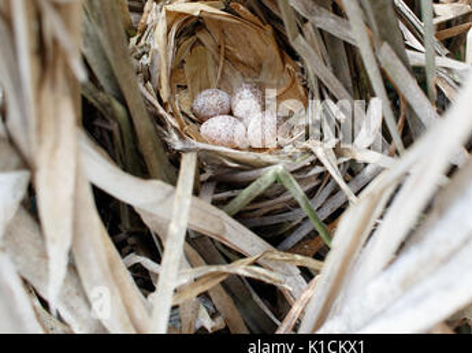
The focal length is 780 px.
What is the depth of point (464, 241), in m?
0.174
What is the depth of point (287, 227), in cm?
25.0
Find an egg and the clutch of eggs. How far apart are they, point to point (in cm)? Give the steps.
Egg: at (225, 132), depth: about 31.1 cm
Clutch of eggs: at (240, 121), depth: about 32.9 cm
Gap in the image plane: about 0.7 cm
Depth gap = 32.9 - 31.1 = 1.8 cm
Distance = sqrt(gap in the image plane^2 + depth gap^2) = sqrt(0.7^2 + 1.8^2) = 1.9 cm
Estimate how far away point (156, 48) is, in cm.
27.5
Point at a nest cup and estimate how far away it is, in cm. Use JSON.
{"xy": [212, 62], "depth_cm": 33.3}
